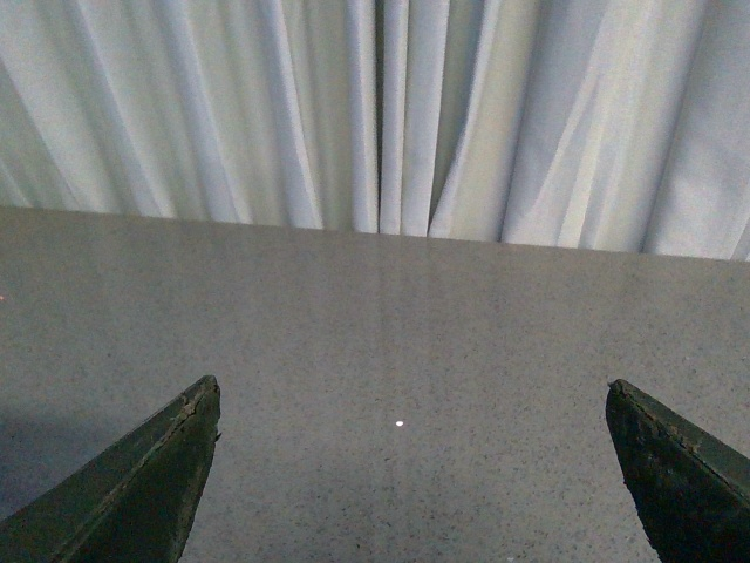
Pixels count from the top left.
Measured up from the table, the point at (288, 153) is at 115 mm.
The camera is 303 mm above the table.
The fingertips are 230 mm off the table.
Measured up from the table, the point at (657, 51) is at 244 mm.
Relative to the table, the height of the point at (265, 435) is 0 mm.
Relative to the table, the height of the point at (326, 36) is 261 mm.
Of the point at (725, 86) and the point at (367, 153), the point at (725, 86) is higher.
